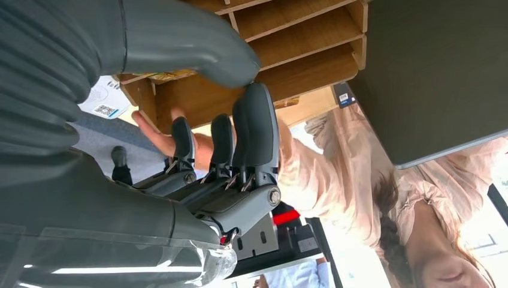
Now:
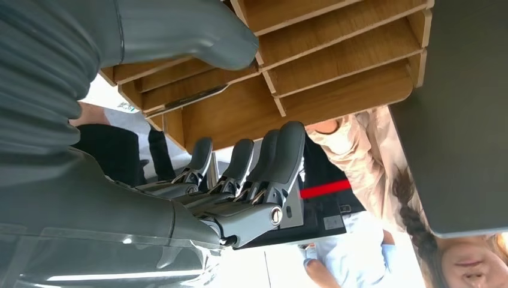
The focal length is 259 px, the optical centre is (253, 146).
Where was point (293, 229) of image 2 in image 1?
[268, 255]
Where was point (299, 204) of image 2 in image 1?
[273, 230]
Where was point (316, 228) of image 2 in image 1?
[291, 252]
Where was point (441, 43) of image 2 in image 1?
[378, 39]
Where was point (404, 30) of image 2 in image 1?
[347, 20]
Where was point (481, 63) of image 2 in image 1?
[407, 48]
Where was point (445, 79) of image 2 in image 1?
[383, 61]
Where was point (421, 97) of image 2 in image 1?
[367, 75]
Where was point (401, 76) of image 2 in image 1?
[349, 58]
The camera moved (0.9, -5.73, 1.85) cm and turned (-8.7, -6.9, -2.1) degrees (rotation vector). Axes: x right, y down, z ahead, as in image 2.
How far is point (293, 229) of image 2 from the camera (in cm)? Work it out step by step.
In image 1: (268, 255)
Lens distortion: small
Corrected for the turn = (268, 255) rotated by (8.7, 6.9, 2.1) degrees = (295, 213)
Shift in y = 213 - 229 = -16 px
Pixels from centre = 213 - 146 = 67 px
Depth = (focal length × move down - pixels from centre × move ahead) / shift = (259 × (-5.73) - 67 × 1.85) / (-16) = (-1484.07 - 123.95) / (-16) = -1608.02 / (-16) = 100.5 cm
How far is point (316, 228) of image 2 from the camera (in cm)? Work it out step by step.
In image 1: (291, 252)
Lens distortion: small
Corrected for the turn = (291, 252) rotated by (8.7, 6.9, 2.1) degrees = (318, 212)
Shift in y = 212 - 228 = -16 px
Pixels from centre = 212 - 146 = 66 px
Depth = (focal length × move down - pixels from centre × move ahead) / shift = (259 × (-5.73) - 66 × 1.85) / (-16) = (-1484.07 - 122.1) / (-16) = -1606.17 / (-16) = 100.4 cm
